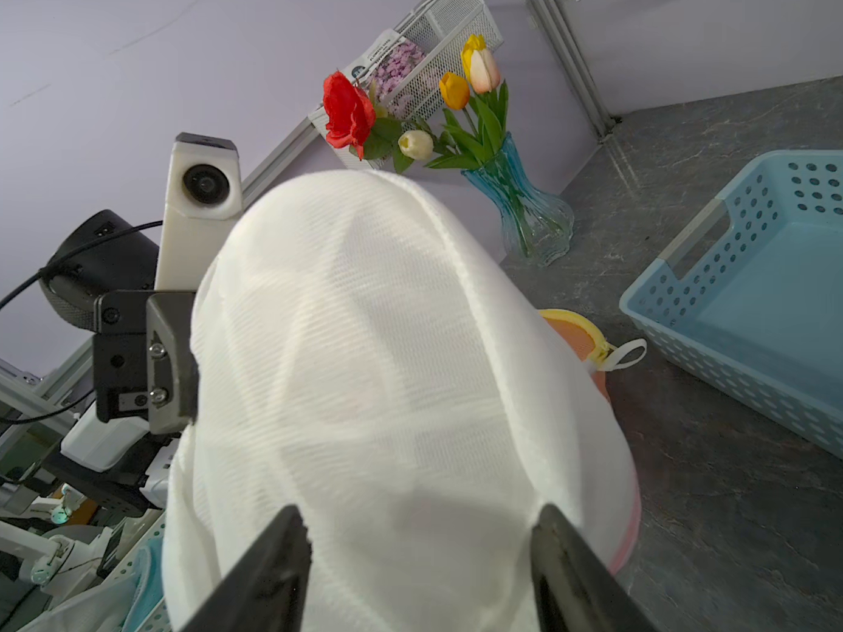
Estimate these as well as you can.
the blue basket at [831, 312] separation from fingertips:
443 millimetres
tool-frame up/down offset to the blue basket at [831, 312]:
down 80 millimetres
